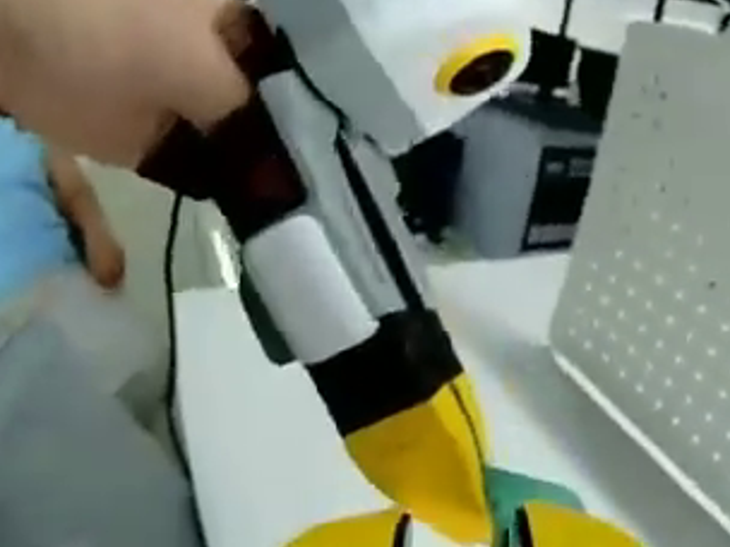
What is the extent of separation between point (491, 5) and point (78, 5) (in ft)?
0.40

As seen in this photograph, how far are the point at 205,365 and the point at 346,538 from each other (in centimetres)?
42.5

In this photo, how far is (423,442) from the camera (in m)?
0.11

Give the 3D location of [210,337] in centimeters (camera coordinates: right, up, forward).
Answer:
(-16.8, -6.7, 52.7)

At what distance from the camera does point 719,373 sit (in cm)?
33.4

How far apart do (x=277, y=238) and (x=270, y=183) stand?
1.9cm

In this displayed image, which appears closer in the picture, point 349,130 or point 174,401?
point 349,130

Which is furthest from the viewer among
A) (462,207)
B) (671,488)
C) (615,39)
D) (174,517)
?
(615,39)

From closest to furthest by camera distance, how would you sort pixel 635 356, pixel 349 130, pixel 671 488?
1. pixel 349 130
2. pixel 671 488
3. pixel 635 356

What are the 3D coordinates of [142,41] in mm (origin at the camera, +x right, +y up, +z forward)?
(-67, 65, 127)

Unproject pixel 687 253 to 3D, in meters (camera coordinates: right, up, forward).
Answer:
(0.263, 0.017, 0.358)

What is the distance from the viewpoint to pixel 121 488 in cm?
27.7

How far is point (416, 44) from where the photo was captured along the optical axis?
4.61 inches

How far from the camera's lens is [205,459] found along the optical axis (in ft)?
1.24

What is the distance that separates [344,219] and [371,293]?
18mm

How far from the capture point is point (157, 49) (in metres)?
0.13

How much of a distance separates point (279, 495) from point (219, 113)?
0.31m

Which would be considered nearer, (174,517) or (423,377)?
(423,377)

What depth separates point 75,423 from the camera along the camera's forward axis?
0.26 m

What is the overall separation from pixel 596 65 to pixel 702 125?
348.4cm

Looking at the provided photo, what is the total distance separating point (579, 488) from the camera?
0.37 m

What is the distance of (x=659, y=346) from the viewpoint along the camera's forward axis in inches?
15.51

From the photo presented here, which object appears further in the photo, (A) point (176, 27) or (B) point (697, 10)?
(B) point (697, 10)
